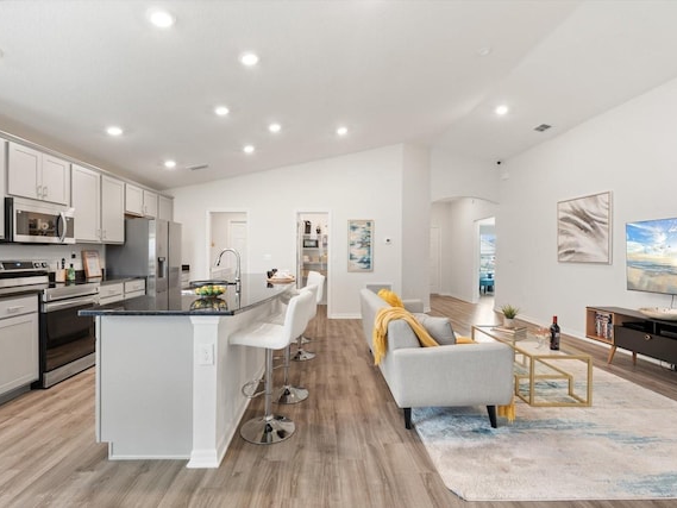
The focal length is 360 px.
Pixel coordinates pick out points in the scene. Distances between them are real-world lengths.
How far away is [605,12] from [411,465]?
413 cm

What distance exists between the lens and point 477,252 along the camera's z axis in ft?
29.8

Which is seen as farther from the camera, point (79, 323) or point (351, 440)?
point (79, 323)

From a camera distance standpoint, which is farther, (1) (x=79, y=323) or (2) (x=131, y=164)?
(2) (x=131, y=164)

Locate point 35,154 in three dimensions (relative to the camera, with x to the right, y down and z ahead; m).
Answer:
(-2.98, -0.98, 3.41)

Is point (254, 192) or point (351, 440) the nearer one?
point (351, 440)

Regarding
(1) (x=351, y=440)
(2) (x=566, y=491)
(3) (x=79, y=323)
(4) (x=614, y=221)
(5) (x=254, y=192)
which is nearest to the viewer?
(2) (x=566, y=491)

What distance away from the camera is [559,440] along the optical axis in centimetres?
249

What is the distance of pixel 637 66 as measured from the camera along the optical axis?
3961mm

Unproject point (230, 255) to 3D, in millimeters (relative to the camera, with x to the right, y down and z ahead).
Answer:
(-2240, 21, 7289)

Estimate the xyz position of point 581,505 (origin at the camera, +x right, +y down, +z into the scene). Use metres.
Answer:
(1.24, 1.29, 1.86)

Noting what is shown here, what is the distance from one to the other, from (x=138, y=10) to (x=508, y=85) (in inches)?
171

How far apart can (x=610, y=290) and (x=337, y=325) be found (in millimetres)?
3986

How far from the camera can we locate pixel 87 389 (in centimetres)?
322

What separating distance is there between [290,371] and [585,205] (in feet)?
15.7

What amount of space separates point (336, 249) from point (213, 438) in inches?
194

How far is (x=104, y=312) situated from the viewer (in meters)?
2.05

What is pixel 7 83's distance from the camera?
2.68 metres

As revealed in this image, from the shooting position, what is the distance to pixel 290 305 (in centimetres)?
227

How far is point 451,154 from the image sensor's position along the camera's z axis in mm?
7458

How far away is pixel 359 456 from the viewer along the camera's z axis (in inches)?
88.9

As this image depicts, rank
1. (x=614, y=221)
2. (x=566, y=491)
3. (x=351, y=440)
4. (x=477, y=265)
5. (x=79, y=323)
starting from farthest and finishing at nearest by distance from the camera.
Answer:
1. (x=477, y=265)
2. (x=614, y=221)
3. (x=79, y=323)
4. (x=351, y=440)
5. (x=566, y=491)

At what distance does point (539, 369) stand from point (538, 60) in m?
3.43
